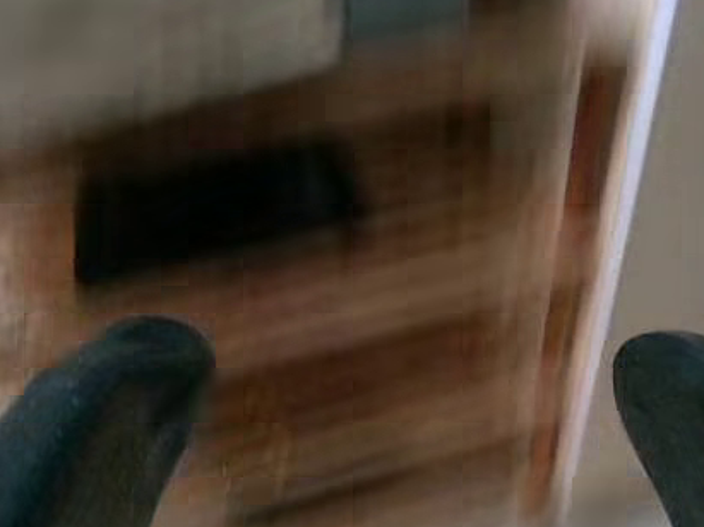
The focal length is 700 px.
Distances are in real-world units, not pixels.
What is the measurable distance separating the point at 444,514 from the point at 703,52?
632 millimetres

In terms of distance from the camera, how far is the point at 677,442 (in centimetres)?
8.6

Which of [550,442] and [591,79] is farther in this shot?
[550,442]

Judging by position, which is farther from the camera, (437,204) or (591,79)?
(437,204)

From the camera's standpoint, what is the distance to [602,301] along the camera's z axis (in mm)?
673

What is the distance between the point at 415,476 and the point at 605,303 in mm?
345

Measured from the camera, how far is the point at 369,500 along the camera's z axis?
86.6 cm

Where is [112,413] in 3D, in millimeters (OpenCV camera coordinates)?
(-25, 16, 72)

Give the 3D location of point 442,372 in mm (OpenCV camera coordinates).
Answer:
(104, 126, 798)

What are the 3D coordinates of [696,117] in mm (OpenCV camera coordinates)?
(252, -107, 507)

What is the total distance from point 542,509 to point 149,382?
0.887 metres

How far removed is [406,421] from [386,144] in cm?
32.4

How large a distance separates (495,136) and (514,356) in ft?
0.832

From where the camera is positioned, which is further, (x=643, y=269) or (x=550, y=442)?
(x=550, y=442)

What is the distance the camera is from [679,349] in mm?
88

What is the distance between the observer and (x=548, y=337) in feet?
2.531

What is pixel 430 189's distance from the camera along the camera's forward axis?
742 millimetres

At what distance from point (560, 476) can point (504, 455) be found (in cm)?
7.3

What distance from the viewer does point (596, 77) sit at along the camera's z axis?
52.8 cm

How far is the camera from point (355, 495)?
0.859 m

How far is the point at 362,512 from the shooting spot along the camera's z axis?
878 millimetres
